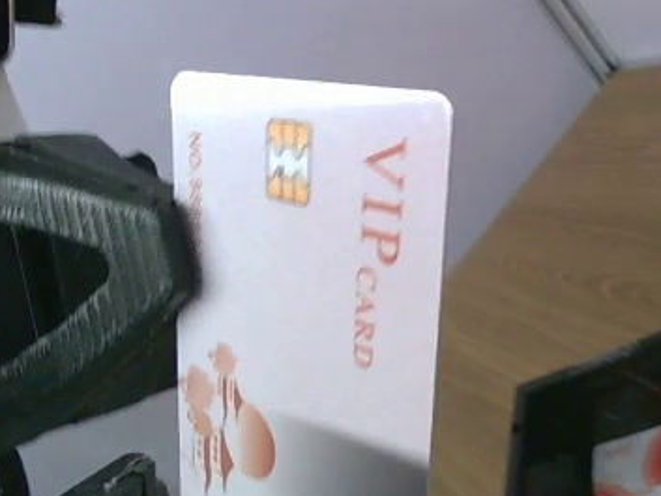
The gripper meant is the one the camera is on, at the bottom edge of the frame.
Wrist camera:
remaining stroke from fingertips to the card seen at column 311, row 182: 0.022 m
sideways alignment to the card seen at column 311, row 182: 0.017 m left
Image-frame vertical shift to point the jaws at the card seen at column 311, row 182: up
